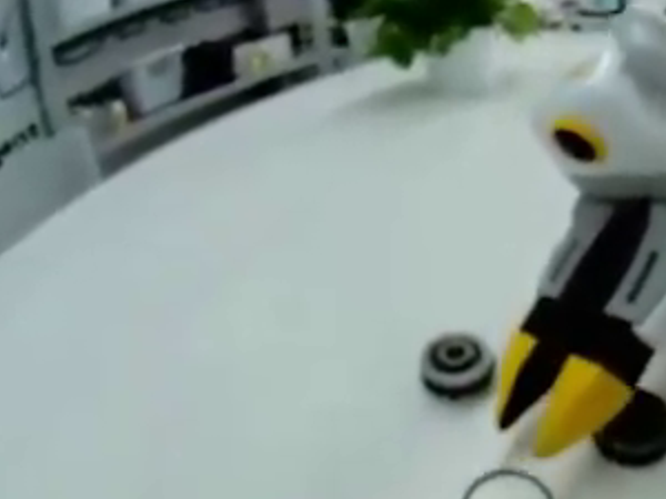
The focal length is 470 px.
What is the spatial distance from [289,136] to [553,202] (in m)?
0.53

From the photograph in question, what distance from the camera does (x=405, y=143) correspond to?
2.155 feet

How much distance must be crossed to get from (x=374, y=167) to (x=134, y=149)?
217.3 centimetres

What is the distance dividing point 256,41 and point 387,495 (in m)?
2.63

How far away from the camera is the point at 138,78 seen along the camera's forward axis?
2.09 metres

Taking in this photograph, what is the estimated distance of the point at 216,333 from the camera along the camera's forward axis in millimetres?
377

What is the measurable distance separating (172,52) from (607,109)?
7.863 feet

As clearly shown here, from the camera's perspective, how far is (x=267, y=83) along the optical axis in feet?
8.85

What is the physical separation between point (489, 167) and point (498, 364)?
0.32 meters

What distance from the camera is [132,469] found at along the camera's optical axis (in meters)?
0.28

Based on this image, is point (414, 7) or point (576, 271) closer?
point (576, 271)

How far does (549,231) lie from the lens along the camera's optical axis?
1.231 ft

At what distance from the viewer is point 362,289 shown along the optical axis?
0.37 meters

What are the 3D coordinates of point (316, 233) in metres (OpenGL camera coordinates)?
(-0.017, 0.016, -0.475)

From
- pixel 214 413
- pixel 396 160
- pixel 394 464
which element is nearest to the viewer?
pixel 394 464

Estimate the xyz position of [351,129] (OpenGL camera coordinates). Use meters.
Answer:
(0.023, 0.198, -0.777)

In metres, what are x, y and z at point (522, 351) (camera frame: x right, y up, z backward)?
(0.090, -0.049, -0.208)

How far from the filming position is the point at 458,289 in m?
0.34

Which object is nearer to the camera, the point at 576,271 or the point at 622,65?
the point at 622,65

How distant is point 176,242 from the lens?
560 mm

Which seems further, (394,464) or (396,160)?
(396,160)

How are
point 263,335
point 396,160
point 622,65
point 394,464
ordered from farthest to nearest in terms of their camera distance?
1. point 396,160
2. point 263,335
3. point 394,464
4. point 622,65

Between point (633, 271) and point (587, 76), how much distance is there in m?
0.09
